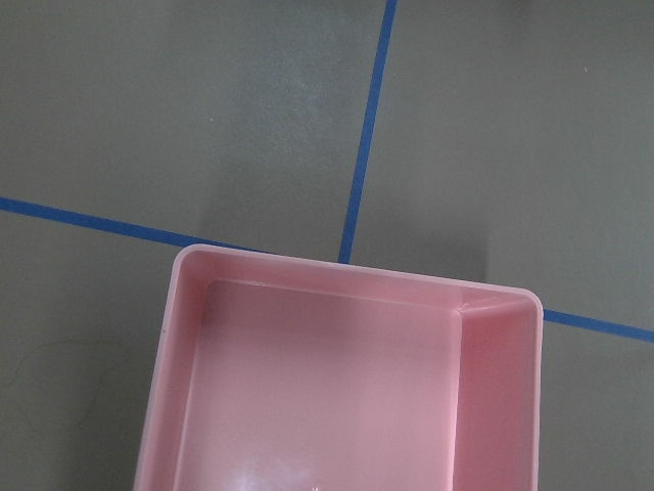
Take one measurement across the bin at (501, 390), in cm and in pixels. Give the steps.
Physical size ~ 24.7 cm
Opposite edges: (155, 367), (540, 379)
Apparent size = sqrt((540 - 155)**2 + (379 - 367)**2) = 385 px
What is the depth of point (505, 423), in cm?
33.9
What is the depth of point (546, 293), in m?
0.435
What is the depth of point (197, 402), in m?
0.371
